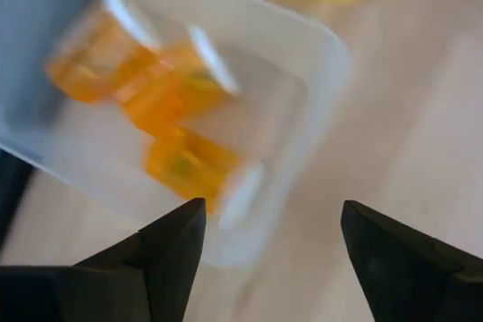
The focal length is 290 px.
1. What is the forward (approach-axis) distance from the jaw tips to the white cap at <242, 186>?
8.6 centimeters
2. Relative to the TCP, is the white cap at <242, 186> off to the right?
nope
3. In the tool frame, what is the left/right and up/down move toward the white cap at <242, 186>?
left 1.4 centimeters, then down 2.7 centimeters
